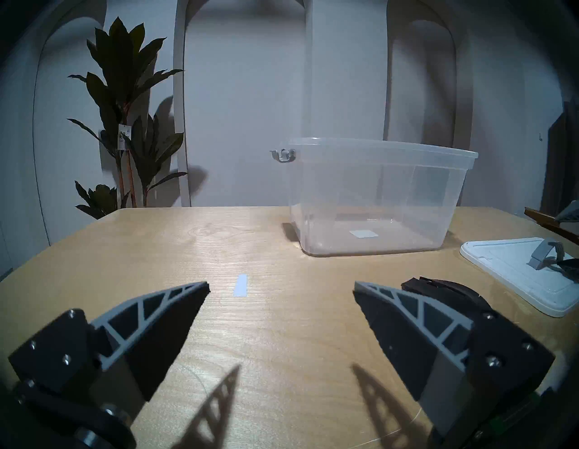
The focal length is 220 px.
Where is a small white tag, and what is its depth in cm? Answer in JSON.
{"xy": [362, 232], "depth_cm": 31.3}
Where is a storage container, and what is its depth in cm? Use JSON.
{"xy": [364, 197], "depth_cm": 28.9}
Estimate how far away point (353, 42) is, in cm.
120.2
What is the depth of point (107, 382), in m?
0.04
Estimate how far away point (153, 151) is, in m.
1.13
